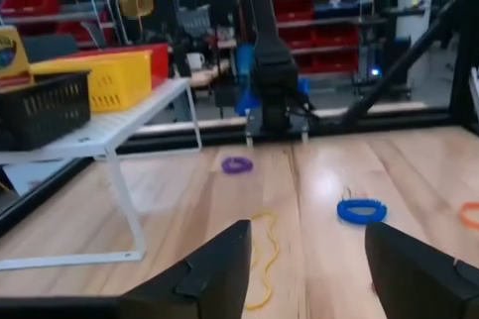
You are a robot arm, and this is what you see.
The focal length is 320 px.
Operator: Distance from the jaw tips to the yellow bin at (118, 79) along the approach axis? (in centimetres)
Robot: 28.6
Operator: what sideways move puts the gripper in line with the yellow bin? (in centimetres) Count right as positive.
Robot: -19.8
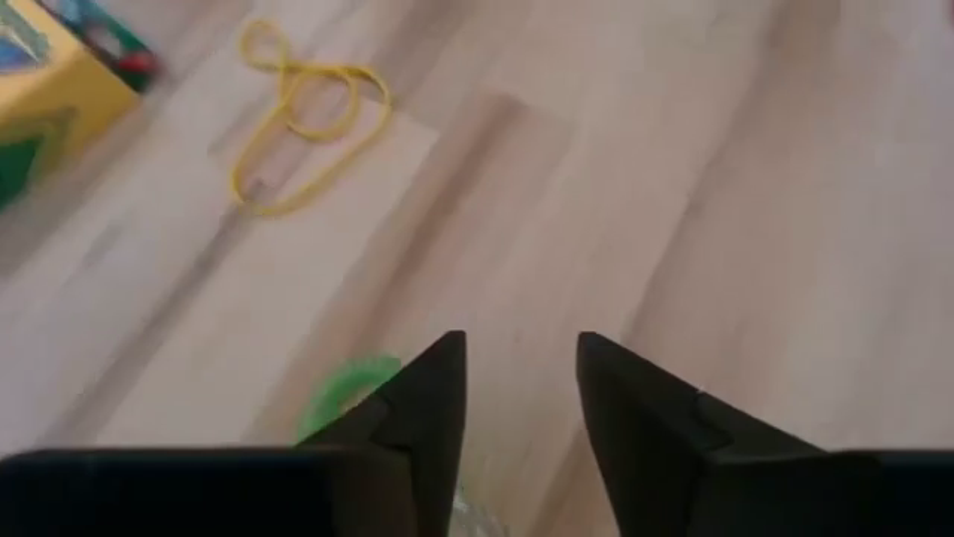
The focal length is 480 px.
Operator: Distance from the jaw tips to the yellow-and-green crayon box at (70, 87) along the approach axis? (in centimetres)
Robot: 9.3
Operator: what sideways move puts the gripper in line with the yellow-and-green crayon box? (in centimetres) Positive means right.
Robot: -16.3
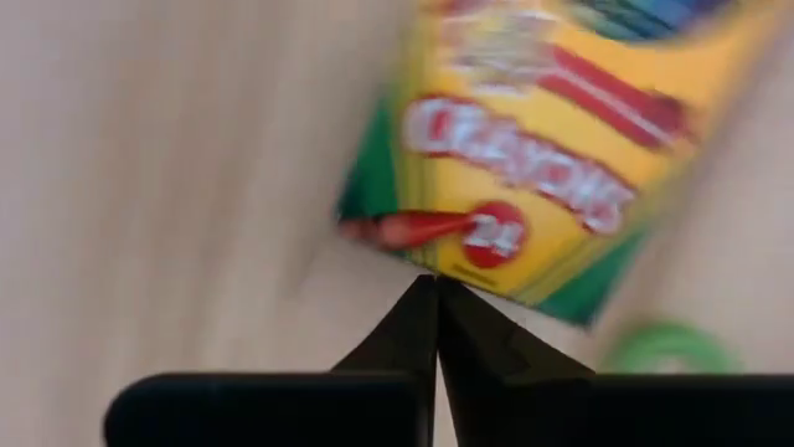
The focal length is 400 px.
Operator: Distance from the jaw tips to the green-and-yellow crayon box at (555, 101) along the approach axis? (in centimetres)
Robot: 1.0
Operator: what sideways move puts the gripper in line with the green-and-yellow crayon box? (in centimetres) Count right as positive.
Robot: 2.9
